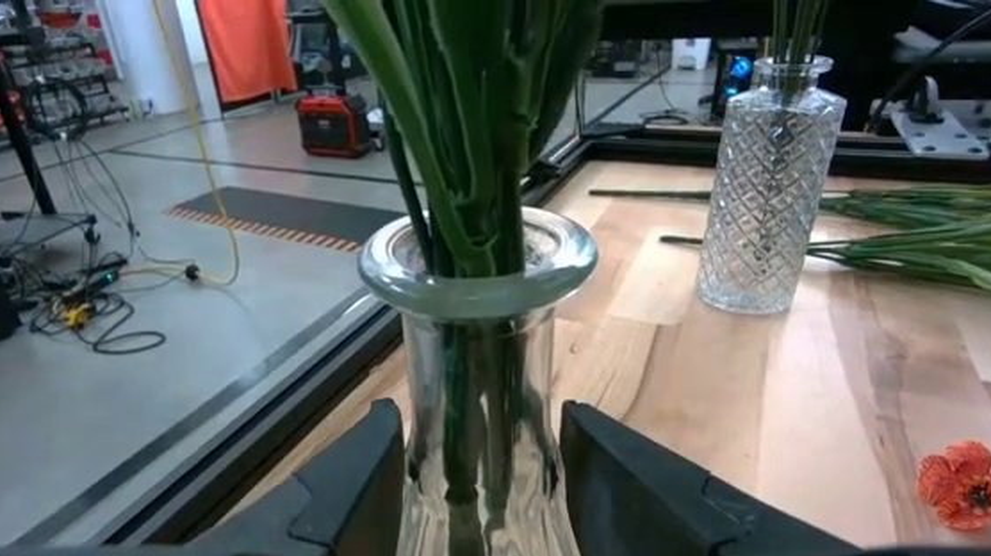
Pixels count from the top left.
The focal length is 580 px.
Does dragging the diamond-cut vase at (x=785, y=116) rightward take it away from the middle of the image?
yes
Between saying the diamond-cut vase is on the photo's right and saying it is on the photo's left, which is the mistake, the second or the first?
the second
